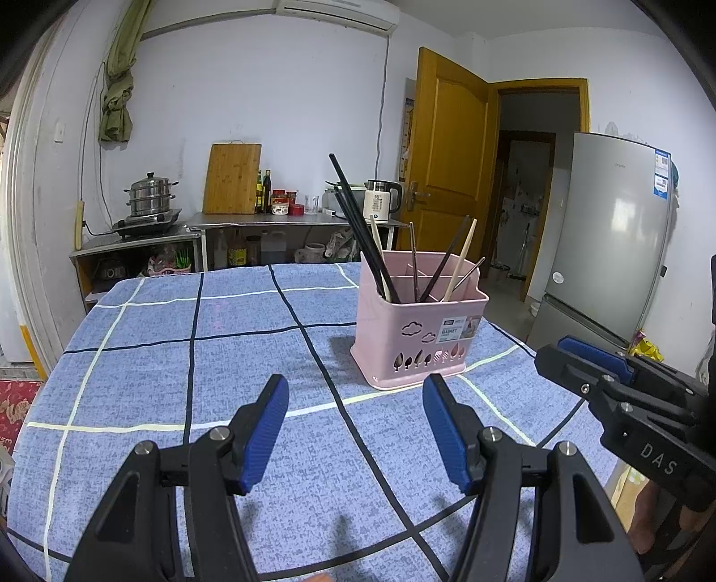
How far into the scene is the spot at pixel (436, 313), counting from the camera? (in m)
0.29 m
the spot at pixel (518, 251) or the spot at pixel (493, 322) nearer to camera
the spot at pixel (493, 322)
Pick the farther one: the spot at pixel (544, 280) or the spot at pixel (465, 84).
the spot at pixel (544, 280)
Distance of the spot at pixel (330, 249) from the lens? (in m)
1.72 m
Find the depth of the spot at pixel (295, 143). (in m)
1.48 m
